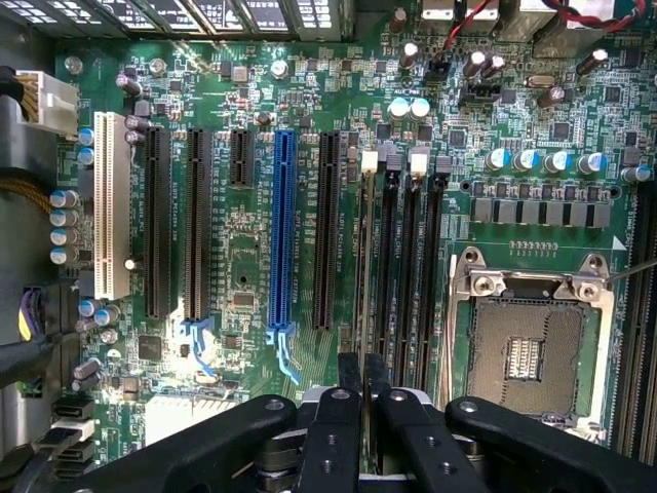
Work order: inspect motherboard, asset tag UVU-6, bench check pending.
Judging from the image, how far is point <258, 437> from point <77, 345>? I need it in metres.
~0.154 metres

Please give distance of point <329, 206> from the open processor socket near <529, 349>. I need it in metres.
~0.115 metres

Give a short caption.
A black gripper reaches over a green computer motherboard with empty expansion slots.

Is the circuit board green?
Yes, the circuit board is green.

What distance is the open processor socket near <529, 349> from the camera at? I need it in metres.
~0.189 metres

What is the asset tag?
UVU-6

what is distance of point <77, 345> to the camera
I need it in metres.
~0.202 metres

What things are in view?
Motherboard, expansion slots, memory slots, CPU socket, capacitors, wires, black gripper

